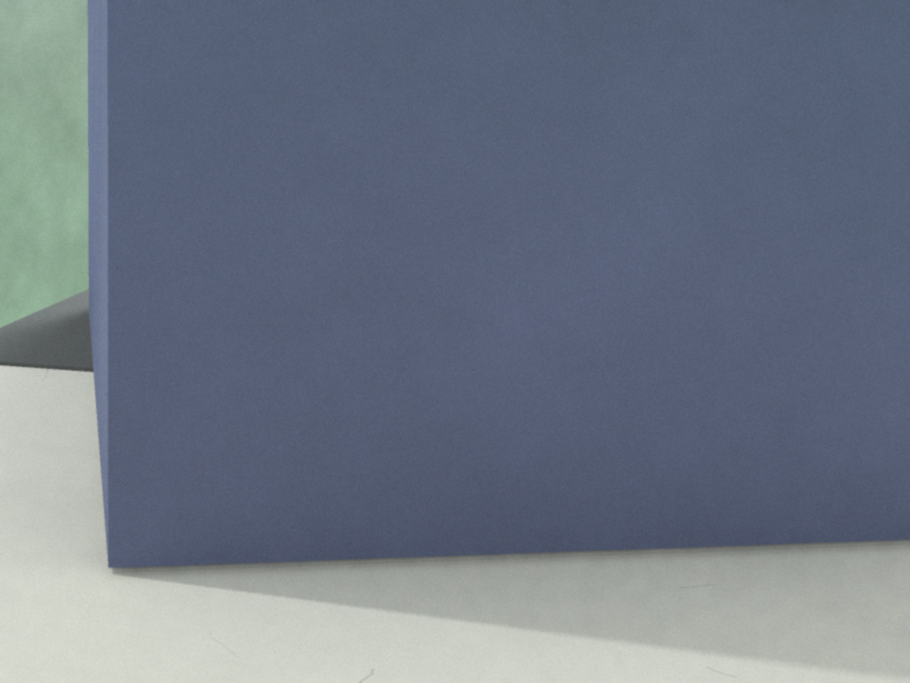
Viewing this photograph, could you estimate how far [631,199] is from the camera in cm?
45.7

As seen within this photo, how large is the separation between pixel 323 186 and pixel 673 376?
0.370 feet

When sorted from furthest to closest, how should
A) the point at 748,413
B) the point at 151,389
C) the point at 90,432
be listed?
1. the point at 90,432
2. the point at 748,413
3. the point at 151,389

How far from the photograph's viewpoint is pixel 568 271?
0.457 m

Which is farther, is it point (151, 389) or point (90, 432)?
point (90, 432)

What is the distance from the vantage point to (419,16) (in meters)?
0.434

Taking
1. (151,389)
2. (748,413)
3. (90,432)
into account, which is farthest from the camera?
(90,432)

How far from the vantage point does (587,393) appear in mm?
465

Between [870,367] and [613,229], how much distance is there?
0.089 metres

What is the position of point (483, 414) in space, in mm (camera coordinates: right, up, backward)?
(8, -20, -460)

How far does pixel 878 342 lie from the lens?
1.582 feet

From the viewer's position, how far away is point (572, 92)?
1.468ft

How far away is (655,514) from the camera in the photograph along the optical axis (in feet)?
1.566

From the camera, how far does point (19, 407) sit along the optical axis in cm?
61.9

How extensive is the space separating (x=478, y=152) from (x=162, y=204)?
0.084 metres

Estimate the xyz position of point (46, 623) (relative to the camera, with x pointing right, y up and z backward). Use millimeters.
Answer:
(-99, -69, -408)

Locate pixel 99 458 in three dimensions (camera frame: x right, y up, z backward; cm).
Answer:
(-11.8, -3.9, -55.6)

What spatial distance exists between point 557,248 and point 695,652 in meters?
0.116

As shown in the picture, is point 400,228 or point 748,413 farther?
point 748,413

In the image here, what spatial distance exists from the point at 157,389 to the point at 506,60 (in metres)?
0.125

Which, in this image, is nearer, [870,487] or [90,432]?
[870,487]

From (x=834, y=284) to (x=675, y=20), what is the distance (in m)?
0.089

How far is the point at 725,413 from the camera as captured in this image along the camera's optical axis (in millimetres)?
476
